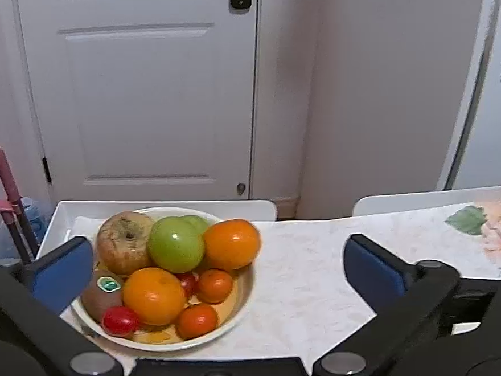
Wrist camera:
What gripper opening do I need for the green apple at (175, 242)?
about 5.3 centimeters
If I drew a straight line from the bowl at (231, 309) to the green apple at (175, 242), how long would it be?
about 9.3 centimeters
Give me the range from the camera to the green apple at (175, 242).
about 38.7 centimeters
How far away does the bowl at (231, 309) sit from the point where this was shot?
about 40.5 centimeters
